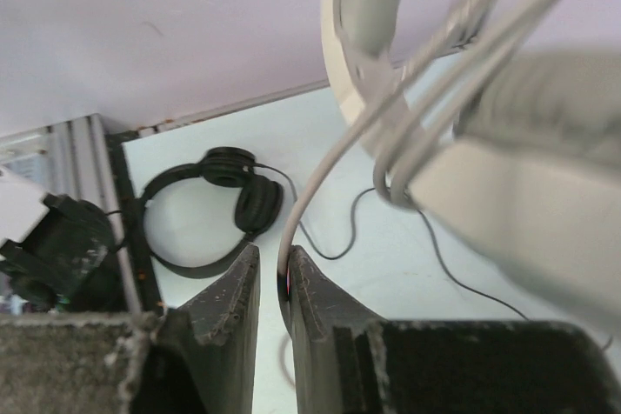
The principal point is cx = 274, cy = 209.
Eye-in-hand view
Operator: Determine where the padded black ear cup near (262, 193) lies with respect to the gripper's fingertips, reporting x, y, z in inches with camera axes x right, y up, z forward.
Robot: (-0.5, 1.4, 10.6)
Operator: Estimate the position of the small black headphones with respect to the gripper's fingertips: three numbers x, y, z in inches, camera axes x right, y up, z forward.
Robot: (-2.2, 2.8, 11.8)
